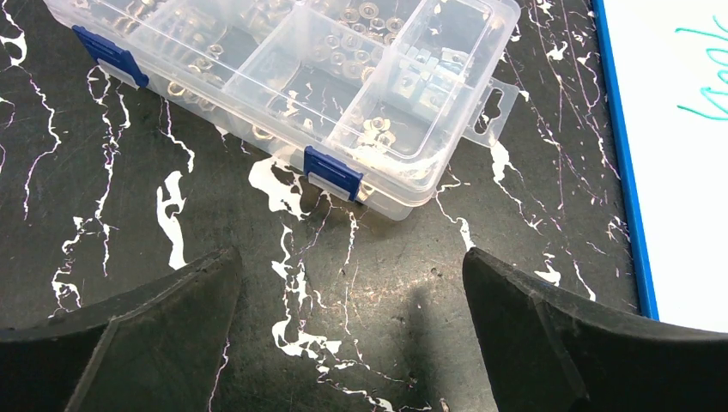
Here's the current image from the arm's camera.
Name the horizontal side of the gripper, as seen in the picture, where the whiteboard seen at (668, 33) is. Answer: Right
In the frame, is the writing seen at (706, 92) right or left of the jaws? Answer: Right
